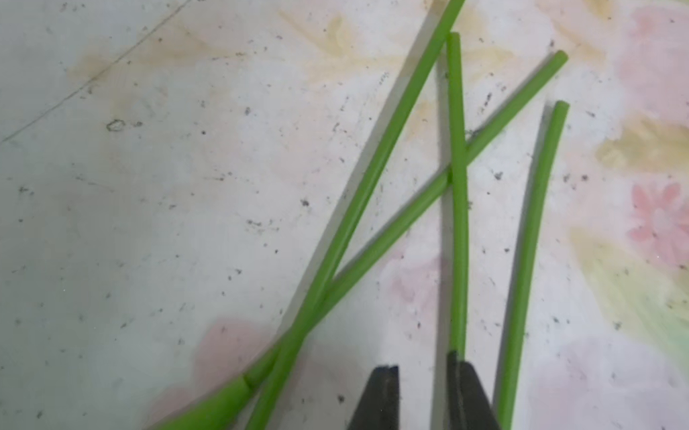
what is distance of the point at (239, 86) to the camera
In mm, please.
Approx. 152 millimeters
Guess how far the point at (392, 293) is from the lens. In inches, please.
Approx. 5.7 inches
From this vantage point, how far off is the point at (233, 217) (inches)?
Approx. 5.8 inches
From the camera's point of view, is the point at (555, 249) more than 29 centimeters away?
No
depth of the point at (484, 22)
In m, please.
Approx. 0.153 meters
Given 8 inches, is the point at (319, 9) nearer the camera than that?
Yes
